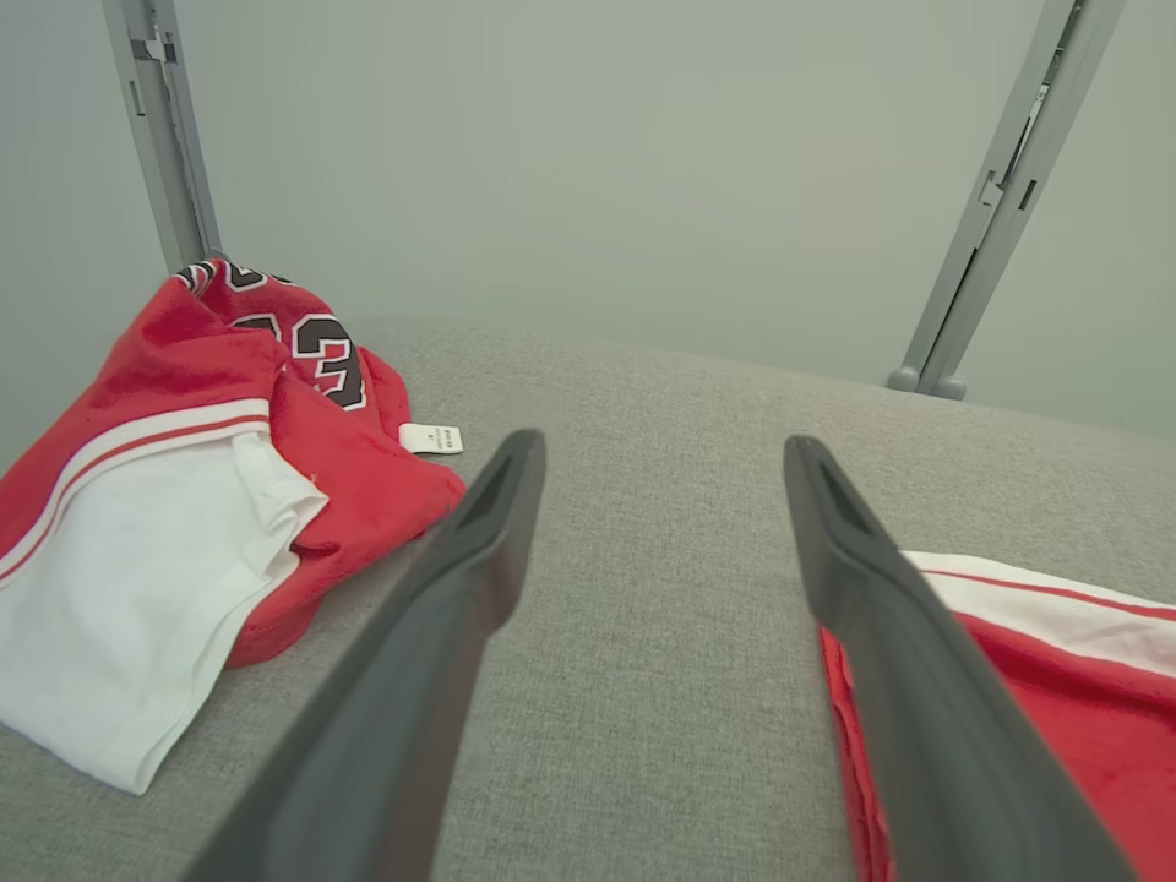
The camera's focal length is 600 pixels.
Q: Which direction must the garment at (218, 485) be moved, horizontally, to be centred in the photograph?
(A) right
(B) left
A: (A)
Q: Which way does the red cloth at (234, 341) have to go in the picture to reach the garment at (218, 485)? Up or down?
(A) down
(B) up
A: (A)
